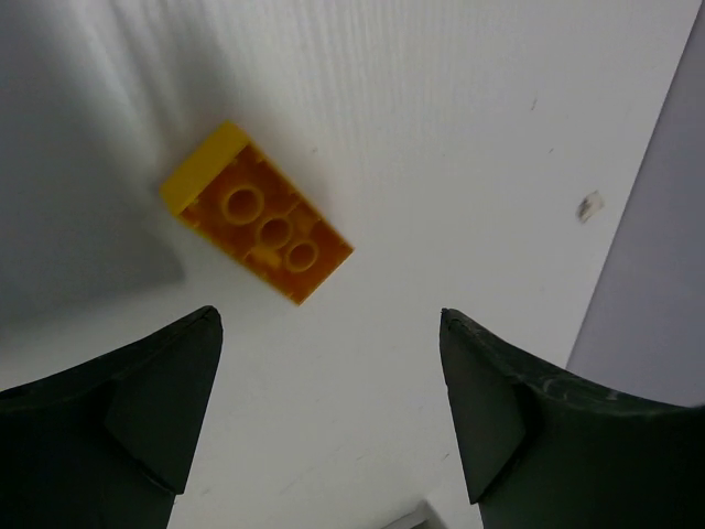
Question: For my lab report, what is the width of the orange lego, in inches? Format: JSON
Answer: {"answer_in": 1.2}

Question: Whats the length of the orange lego
Use inches. Format: JSON
Answer: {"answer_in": 2.6}

Question: How far does the orange lego lie from the point of view of this shot, in inches? Format: JSON
Answer: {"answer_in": 5.1}

